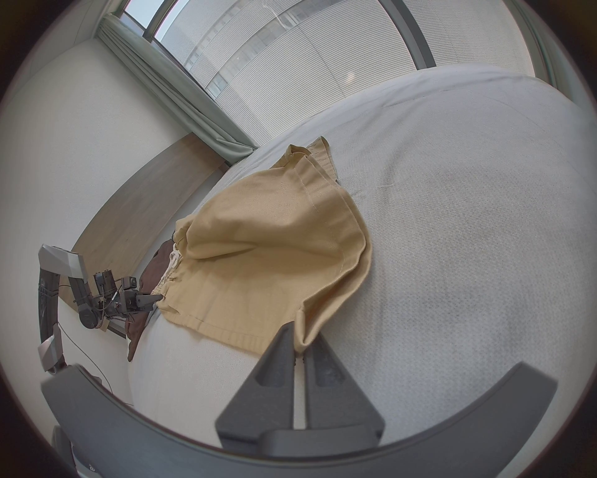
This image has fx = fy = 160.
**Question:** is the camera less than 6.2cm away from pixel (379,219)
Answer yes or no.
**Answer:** no

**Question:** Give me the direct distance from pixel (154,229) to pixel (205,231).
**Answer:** Straight line: 97.5cm.

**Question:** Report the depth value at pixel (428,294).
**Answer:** Estimated at 6.4cm.

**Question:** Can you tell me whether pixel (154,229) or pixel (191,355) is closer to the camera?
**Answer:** Pixel (191,355) is closer.

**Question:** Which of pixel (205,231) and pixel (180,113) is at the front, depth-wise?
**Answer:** That's pixel (205,231).

